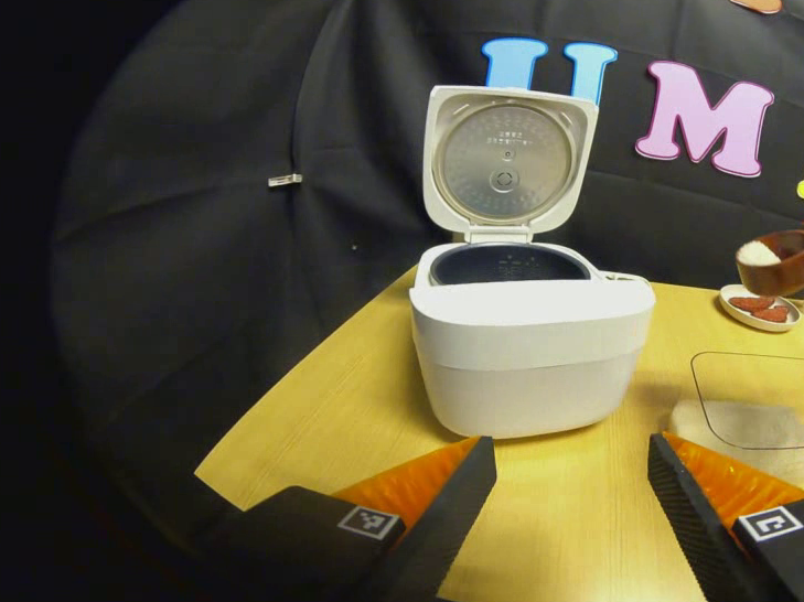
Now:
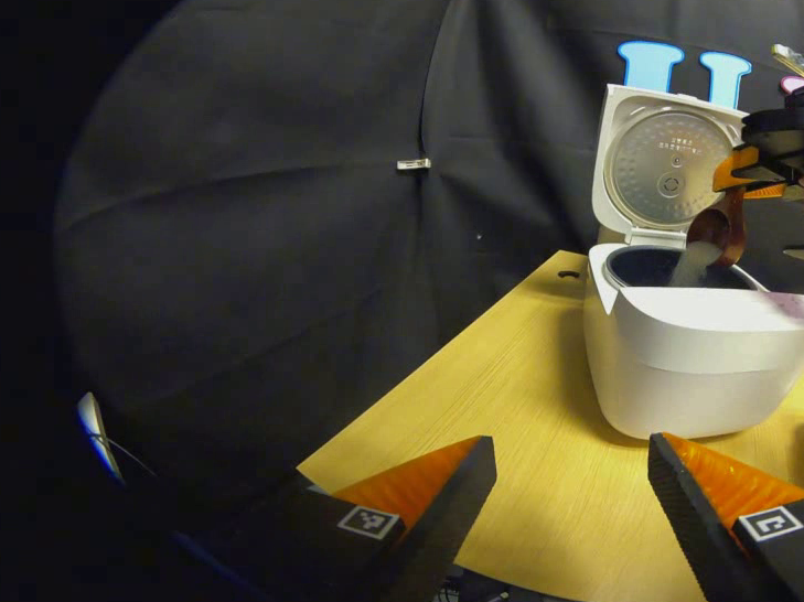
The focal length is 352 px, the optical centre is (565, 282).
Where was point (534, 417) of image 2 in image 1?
[376, 424]
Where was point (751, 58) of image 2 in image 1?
[618, 46]
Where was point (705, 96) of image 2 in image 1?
[565, 87]
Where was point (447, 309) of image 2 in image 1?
[330, 322]
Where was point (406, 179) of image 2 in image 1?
[278, 195]
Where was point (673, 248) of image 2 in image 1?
[513, 243]
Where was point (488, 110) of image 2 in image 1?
[354, 119]
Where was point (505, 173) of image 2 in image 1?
[371, 181]
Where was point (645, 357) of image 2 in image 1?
[440, 358]
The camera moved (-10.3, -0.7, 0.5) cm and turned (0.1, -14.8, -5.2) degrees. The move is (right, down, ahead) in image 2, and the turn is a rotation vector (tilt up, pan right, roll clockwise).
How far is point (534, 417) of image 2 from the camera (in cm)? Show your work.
Match in image 1: (376, 424)
Lens distortion: too large to triangulate
Depth ≈ 38.0 cm
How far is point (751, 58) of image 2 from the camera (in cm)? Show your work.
Match in image 1: (618, 46)
Lens distortion: too large to triangulate
Depth ≈ 61.3 cm
